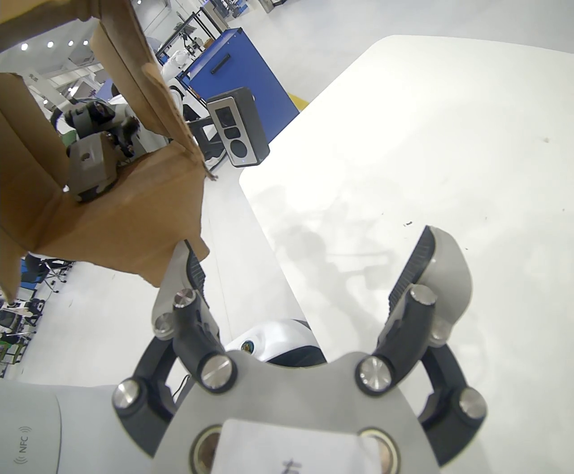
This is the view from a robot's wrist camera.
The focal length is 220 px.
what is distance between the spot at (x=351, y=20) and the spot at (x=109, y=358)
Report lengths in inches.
170.7 in
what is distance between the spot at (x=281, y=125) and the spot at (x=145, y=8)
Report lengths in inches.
224.1 in
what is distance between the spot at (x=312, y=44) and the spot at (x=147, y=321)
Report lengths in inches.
139.3 in
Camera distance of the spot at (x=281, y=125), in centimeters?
150.5 cm
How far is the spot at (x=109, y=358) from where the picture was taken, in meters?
1.908 m
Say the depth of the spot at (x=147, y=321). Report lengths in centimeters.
190.3 cm
